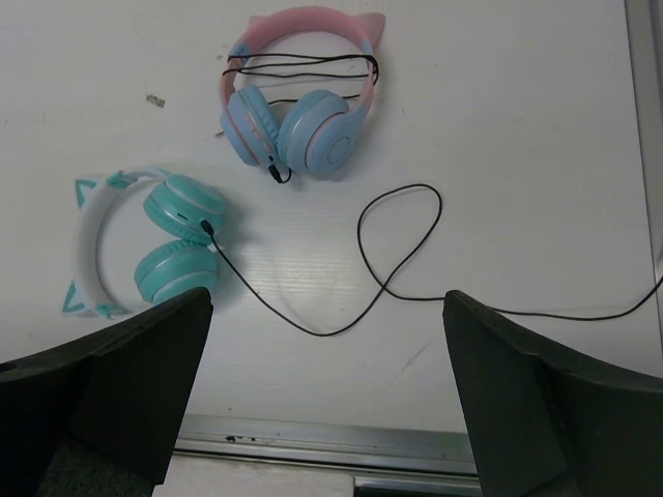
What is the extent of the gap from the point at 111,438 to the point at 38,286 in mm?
549

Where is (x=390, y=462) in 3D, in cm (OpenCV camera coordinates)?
(5.0, 21.8, 40.6)

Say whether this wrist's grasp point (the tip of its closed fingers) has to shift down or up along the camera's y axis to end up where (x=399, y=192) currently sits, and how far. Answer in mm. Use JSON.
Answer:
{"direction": "up", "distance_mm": 77}

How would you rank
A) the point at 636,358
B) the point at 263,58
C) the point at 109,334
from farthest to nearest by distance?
1. the point at 263,58
2. the point at 636,358
3. the point at 109,334

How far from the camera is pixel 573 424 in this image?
0.066 metres

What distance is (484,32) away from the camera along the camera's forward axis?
451 mm

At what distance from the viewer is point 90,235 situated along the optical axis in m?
0.512

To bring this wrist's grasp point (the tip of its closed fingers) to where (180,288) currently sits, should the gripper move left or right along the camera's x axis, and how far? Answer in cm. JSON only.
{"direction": "left", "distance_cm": 15.4}

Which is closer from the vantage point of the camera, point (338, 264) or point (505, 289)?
point (505, 289)

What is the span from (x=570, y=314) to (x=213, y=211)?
37.4 cm

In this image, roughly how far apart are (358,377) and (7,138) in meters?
0.582

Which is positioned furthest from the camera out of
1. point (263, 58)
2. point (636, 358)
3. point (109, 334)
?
point (263, 58)

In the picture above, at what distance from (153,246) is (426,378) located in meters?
0.351

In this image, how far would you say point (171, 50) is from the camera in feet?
1.741

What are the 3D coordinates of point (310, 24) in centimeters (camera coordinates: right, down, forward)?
(-3.6, -26.3, 47.9)

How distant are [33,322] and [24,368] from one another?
1.815 ft

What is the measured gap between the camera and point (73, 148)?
53.9 cm

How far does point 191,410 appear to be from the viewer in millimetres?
454

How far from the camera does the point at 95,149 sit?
0.532m

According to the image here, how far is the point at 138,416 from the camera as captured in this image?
0.321 ft

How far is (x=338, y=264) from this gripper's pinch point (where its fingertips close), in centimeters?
29.6

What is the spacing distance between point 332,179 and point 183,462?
0.353 m

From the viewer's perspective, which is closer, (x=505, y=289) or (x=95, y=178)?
(x=505, y=289)

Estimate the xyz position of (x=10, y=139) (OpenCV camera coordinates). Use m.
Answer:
(-0.461, -0.149, 0.562)

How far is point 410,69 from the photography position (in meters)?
0.461

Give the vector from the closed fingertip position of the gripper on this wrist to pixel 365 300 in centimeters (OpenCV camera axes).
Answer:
(3.2, 4.0, 28.4)

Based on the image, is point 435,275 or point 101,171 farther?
point 101,171
